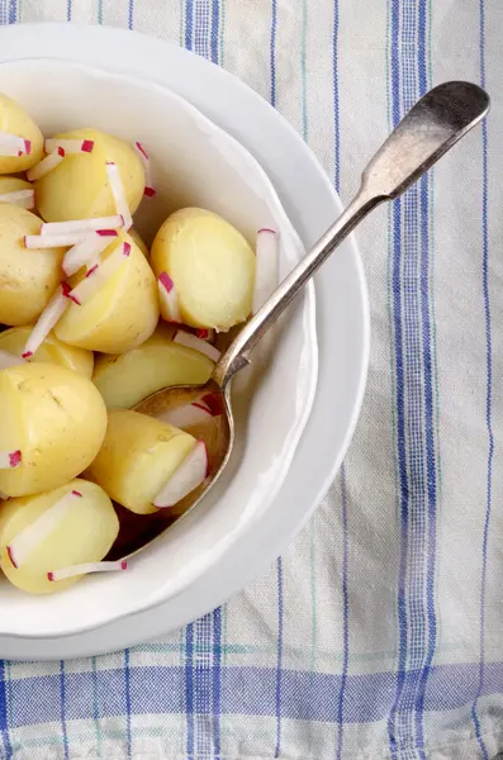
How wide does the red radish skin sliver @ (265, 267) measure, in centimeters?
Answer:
About 0.8 centimeters across.
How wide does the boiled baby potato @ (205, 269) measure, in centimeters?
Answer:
About 3.8 centimeters across.
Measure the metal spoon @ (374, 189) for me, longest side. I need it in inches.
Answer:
About 8.2 inches.
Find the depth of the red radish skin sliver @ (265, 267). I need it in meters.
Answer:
0.523 meters, roughly.
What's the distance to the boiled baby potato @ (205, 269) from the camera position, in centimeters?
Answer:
51.7 centimeters or so.
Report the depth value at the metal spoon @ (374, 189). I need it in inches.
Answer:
Close to 20.9 inches.
